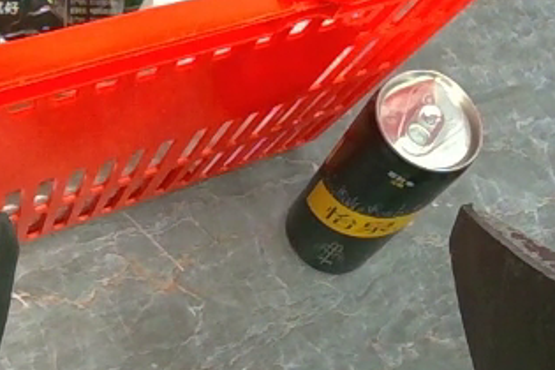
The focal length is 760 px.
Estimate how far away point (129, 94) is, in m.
0.28
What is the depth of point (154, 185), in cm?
41.9
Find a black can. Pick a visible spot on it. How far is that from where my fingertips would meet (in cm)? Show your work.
Where the fingertips would meet: pixel (233, 233), depth ≈ 14.9 cm
Black can: pixel (409, 145), depth ≈ 34.7 cm
Ahead = object depth − fingertip depth = 34.7 − 14.9 = 19.8 cm
Right of the fingertips ≈ 7.8 cm
Down from the fingertips ≈ -1.5 cm
Distance = √(ahead² + right² + down²) = √(19.8² + 7.8² + (-1.5)²) = 21.3 cm
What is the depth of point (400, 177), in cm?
35.1
